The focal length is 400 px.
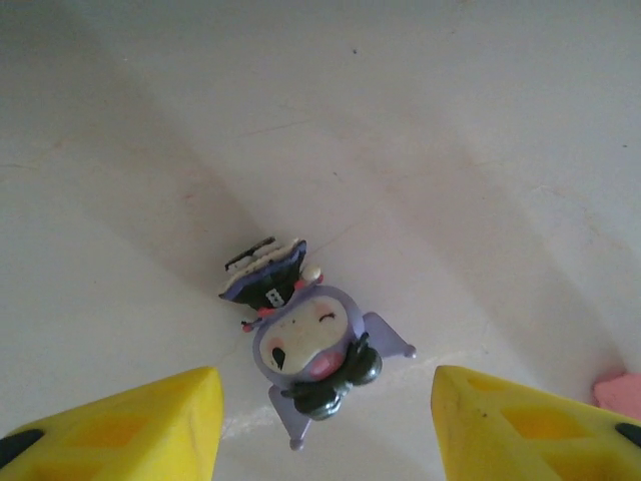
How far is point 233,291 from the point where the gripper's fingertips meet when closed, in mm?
41

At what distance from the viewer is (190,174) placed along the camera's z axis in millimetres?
133

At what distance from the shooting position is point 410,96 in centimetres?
14.8

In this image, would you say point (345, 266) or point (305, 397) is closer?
point (305, 397)

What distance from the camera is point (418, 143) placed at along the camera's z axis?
15.0cm

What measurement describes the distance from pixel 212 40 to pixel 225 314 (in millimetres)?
94

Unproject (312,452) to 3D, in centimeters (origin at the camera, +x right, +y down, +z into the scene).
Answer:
(-0.3, 8.3, 15.4)

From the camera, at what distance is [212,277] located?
138mm

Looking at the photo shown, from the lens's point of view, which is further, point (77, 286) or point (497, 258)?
point (497, 258)

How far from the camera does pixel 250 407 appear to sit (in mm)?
146

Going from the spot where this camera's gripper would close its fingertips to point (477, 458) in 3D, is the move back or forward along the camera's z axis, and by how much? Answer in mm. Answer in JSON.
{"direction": "back", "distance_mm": 26}

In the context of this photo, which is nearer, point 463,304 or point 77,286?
point 77,286

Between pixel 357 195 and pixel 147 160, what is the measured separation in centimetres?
7.4

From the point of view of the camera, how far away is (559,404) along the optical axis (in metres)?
0.07

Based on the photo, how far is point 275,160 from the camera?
5.48 inches

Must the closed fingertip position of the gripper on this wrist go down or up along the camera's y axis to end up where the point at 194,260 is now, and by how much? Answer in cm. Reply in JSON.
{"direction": "up", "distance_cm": 2.8}

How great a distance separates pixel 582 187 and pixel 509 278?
0.169 feet

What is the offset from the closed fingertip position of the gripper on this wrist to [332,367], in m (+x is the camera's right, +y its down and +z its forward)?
(0.002, 0.003, 0.024)

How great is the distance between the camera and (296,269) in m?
0.12

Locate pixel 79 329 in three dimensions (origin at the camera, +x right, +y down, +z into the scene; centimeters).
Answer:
(-8.1, 3.0, 13.0)

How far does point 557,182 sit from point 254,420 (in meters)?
0.16

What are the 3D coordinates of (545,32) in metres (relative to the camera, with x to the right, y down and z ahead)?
(0.091, -0.084, 0.157)

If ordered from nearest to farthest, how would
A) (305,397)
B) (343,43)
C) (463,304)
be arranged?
(305,397), (343,43), (463,304)

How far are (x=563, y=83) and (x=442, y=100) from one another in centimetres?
5.6

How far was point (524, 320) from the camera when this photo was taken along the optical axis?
16.9 cm

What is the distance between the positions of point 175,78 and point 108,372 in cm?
10.2

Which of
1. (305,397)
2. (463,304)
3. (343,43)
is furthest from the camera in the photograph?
(463,304)
